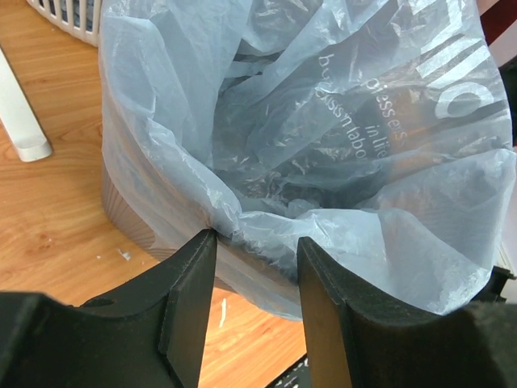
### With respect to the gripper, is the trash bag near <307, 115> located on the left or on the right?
right

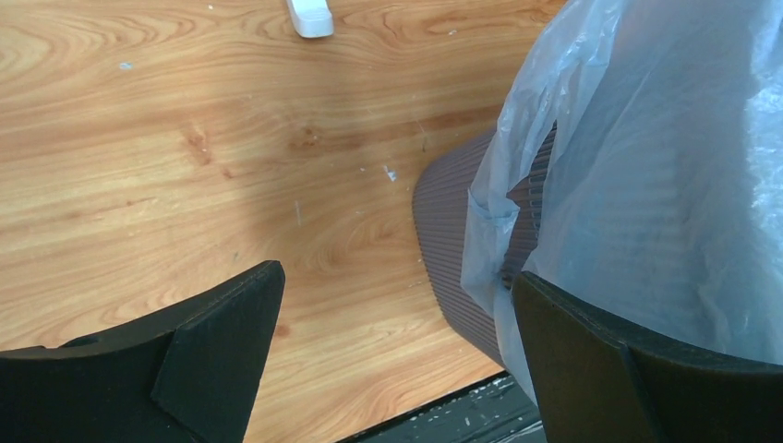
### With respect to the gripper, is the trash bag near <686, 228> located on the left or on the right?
right

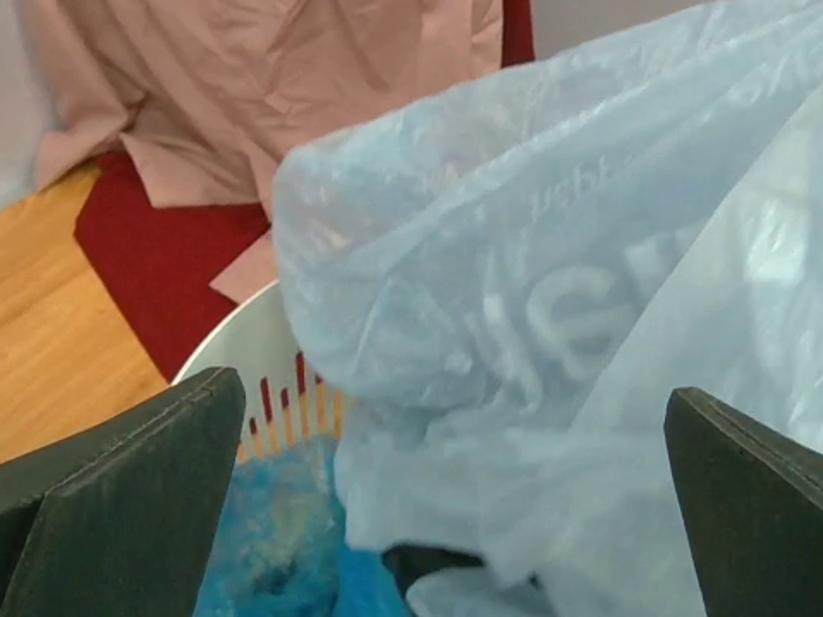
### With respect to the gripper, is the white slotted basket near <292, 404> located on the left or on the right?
left

